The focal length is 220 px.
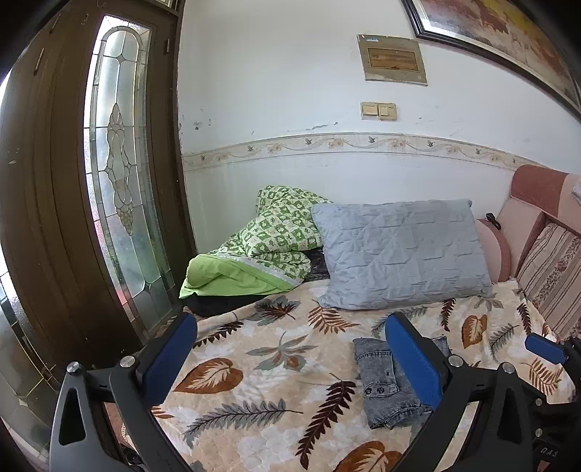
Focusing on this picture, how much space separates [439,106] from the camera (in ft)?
2.410

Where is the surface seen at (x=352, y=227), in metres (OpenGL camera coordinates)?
(0.210, 0.075, -0.725)

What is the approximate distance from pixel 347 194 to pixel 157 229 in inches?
37.06

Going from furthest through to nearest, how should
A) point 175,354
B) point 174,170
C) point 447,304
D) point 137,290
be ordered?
point 174,170, point 137,290, point 447,304, point 175,354

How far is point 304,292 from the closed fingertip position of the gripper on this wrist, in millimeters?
642

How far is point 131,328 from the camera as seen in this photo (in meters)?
0.758

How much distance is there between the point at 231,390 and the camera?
40.8 cm

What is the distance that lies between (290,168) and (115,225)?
2.784ft

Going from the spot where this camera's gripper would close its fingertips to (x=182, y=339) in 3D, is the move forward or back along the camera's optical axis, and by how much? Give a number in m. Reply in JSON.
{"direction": "back", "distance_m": 0.039}

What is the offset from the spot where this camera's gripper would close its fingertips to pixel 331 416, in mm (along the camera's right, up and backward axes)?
(82, -289, -211)

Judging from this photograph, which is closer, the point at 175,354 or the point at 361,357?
the point at 175,354

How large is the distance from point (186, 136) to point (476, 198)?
5.412ft

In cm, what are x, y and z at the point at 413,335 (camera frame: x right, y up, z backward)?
(5.4, -3.8, -8.2)

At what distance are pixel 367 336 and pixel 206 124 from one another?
1.252 m

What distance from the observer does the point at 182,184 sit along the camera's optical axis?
1079 millimetres

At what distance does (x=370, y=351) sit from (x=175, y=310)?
104.1 cm

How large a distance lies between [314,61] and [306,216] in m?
0.794

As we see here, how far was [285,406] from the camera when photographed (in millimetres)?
368

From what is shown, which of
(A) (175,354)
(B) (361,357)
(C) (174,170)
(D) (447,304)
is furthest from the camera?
(C) (174,170)

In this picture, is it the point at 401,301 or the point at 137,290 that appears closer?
the point at 401,301

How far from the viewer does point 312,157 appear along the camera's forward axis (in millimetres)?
997

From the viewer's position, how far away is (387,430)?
0.286 metres

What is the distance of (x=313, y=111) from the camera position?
2.982ft

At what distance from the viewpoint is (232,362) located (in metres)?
0.488

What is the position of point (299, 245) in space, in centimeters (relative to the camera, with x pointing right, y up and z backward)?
(3.6, 1.7, -79.5)

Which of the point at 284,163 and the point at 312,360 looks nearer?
the point at 312,360

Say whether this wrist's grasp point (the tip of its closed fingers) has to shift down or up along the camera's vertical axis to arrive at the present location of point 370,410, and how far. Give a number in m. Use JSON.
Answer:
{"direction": "down", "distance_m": 0.257}
